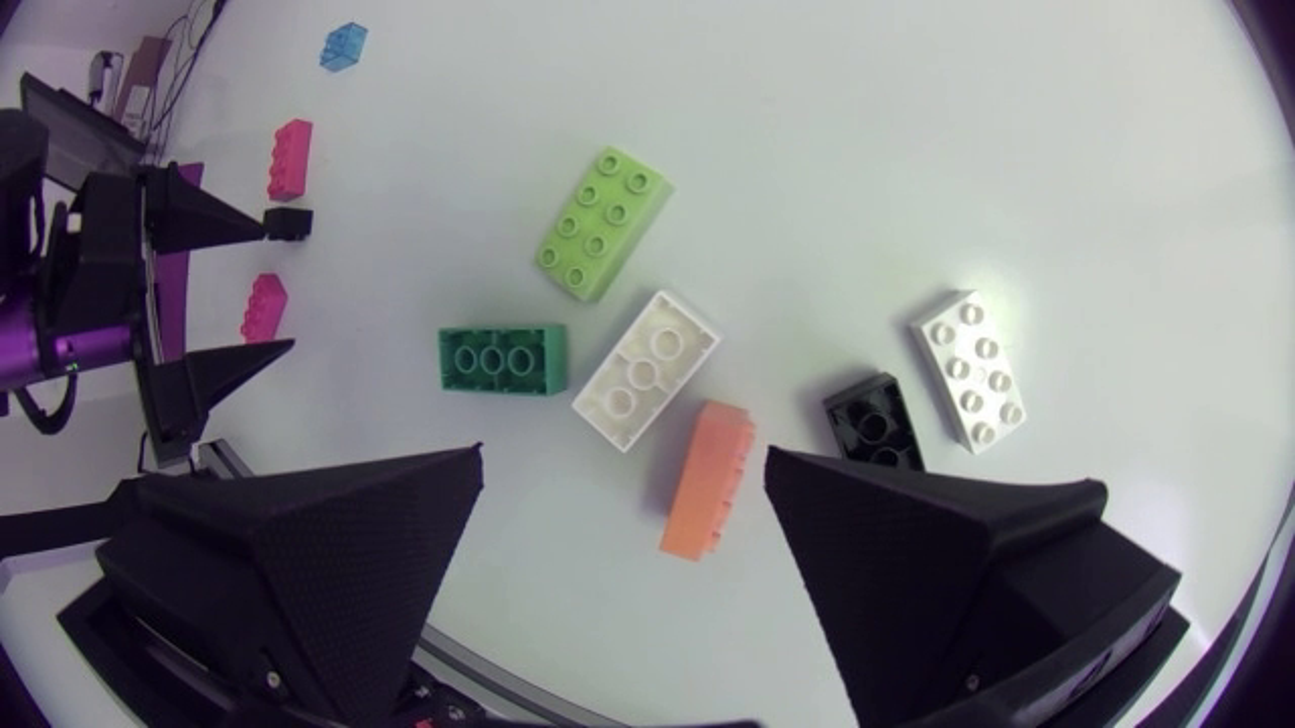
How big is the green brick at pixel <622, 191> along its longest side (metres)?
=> ~0.060 metres
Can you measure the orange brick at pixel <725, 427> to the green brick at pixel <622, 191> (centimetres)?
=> ~10.5 centimetres
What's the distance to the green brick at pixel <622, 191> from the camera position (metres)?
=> ~0.186 metres
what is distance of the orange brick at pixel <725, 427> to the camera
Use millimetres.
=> ~170 millimetres
